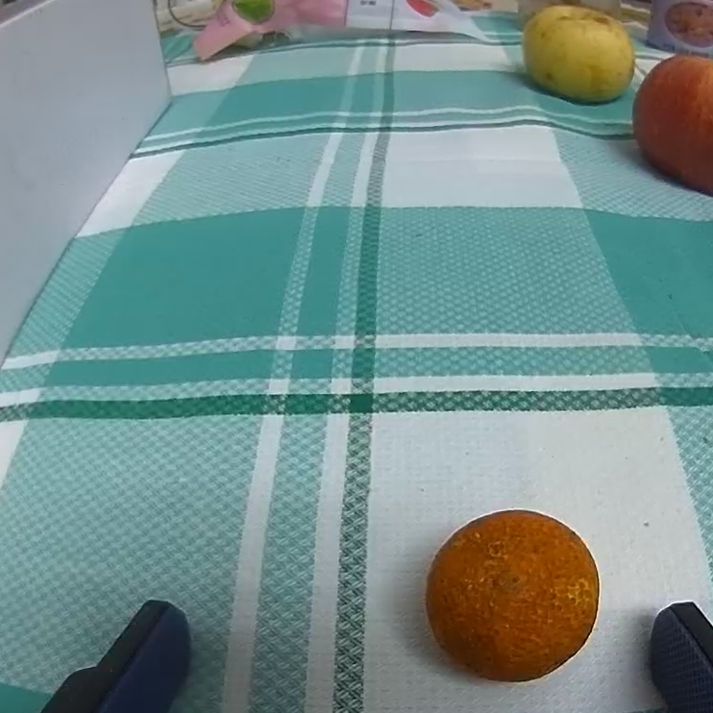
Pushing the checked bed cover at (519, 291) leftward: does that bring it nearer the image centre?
Yes
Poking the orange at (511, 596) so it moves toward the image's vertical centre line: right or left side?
Right
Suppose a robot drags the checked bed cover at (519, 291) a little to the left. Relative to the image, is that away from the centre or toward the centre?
Toward the centre
